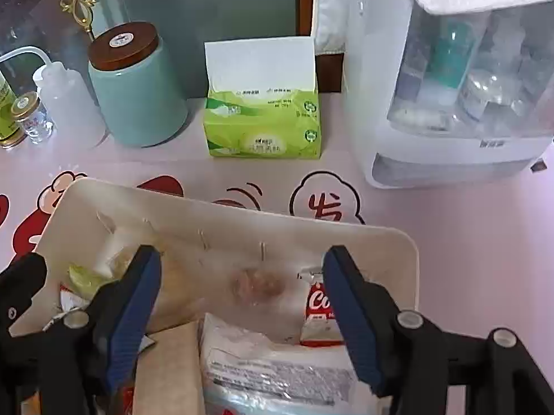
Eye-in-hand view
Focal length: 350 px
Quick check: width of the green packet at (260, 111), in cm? 12.1cm.
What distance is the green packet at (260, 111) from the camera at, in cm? 35.9cm.
